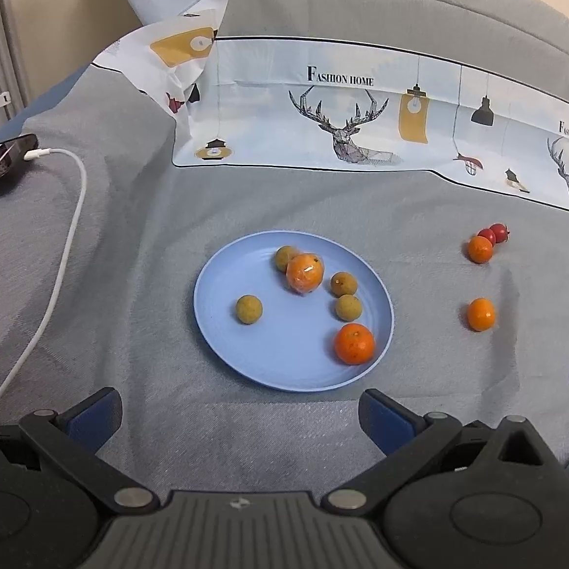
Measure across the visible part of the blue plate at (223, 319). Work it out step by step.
Physical size ≈ 19.4 cm
Edge pixels: (193, 301), (394, 321)
Size in pixels = √((394 − 193)² + (321 − 301)²) = 202 px
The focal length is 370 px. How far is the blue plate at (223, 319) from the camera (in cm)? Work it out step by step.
Depth = focal length × physical size ÷ size in pixels = 370 × 19.4 ÷ 202 = 35.5 cm
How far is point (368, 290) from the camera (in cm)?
36.4
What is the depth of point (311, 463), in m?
0.267
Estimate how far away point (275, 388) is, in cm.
28.9
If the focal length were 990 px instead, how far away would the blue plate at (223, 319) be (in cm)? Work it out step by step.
Depth = focal length × physical size ÷ size in pixels = 990 × 19.4 ÷ 202 = 95.1 cm
